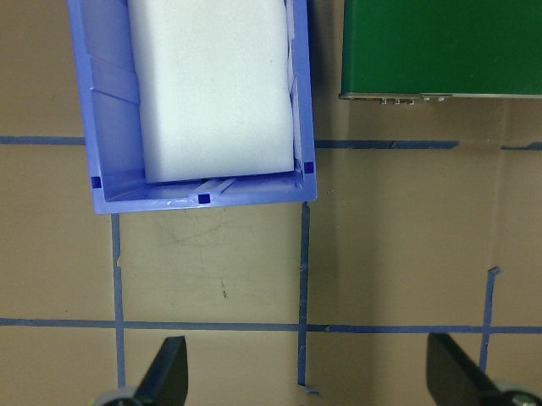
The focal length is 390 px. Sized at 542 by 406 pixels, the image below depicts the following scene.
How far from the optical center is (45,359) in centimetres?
53.7

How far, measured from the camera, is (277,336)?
1.713ft

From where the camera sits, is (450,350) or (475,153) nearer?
(450,350)

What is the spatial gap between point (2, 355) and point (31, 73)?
15.09 inches

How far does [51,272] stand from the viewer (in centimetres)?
51.6

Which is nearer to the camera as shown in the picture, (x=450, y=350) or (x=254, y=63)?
(x=450, y=350)

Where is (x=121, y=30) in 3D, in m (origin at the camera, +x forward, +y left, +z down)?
(0.411, 0.161, -0.183)

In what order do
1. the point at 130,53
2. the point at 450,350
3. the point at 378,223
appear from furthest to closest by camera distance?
the point at 378,223 → the point at 130,53 → the point at 450,350

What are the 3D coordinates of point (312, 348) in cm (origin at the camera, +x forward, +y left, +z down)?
(52.4, -5.1, 19.5)

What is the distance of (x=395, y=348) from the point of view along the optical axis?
0.52 m

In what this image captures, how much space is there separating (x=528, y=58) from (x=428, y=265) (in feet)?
0.84

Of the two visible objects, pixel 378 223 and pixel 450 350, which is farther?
pixel 378 223

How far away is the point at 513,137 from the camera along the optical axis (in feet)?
1.55

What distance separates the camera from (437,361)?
0.13m

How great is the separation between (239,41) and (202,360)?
0.41 meters

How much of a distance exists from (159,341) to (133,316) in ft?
0.16

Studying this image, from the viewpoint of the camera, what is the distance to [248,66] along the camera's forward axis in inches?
17.05

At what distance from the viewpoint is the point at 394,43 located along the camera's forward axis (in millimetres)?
393

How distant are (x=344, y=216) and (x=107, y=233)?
0.997 ft

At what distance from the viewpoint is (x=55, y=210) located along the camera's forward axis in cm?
50.3

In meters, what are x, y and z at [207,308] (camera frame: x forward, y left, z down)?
(0.518, 0.088, 0.139)

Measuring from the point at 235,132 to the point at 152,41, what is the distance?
5.23 inches

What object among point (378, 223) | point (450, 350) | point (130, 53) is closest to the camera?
point (450, 350)
